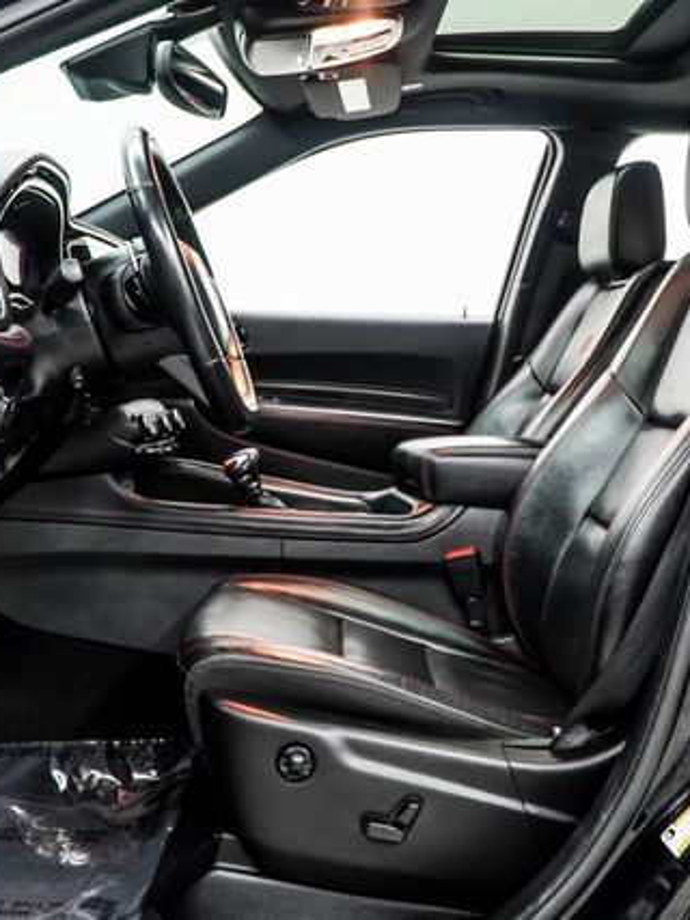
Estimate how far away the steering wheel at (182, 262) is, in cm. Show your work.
Endpoints: (126, 134), (243, 431)
Actual size ~ 38.8 cm
Size in the image = sqrt((243 - 126)**2 + (431 - 134)**2) = 319 px
Focal length ~ 1070 px
Depth = focal length * actual size / size in the image = 1070 * 38.8 / 319 = 130.1 cm
